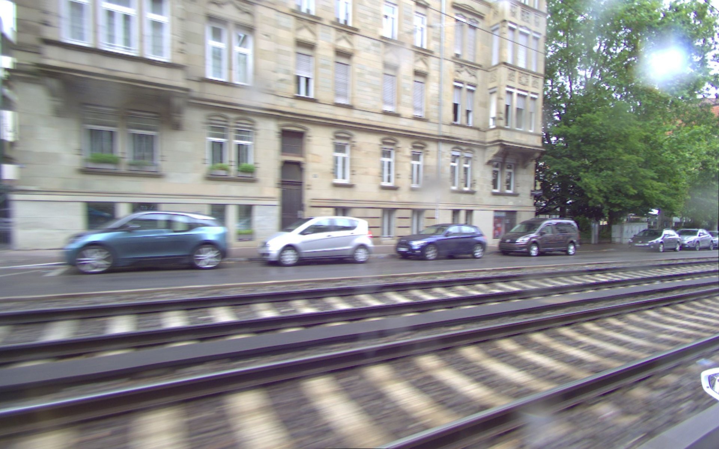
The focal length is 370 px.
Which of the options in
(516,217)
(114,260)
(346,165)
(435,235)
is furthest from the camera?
(516,217)

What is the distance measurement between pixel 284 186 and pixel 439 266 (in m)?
8.42

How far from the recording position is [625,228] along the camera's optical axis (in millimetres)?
30023

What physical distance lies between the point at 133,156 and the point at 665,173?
32497 millimetres

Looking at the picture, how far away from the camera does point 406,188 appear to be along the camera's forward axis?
19.5 m

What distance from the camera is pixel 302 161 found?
1662 centimetres

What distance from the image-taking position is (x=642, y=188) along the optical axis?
2185 cm

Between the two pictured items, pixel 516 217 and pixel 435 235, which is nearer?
pixel 435 235

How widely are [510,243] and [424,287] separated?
36.7 ft

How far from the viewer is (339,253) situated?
12.3 m

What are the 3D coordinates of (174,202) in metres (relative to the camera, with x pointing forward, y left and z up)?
(13.83, 7.05, 0.90)

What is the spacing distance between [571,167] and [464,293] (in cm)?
1975

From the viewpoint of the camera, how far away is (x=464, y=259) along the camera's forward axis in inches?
548

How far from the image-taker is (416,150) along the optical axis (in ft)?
65.7

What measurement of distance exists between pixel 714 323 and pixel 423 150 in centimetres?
1528

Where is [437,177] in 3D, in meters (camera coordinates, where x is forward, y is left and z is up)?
(20.45, -4.18, 2.67)

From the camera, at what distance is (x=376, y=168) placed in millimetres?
18431

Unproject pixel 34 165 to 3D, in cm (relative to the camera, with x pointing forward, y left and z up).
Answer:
(1183, 1052, 190)

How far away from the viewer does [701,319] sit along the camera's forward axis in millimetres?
6344

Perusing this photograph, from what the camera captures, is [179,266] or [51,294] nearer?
[51,294]

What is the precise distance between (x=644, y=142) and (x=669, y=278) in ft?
65.4

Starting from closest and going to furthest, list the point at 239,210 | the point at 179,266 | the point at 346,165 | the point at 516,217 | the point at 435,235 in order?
the point at 179,266 → the point at 435,235 → the point at 239,210 → the point at 346,165 → the point at 516,217

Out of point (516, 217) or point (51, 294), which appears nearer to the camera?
point (51, 294)
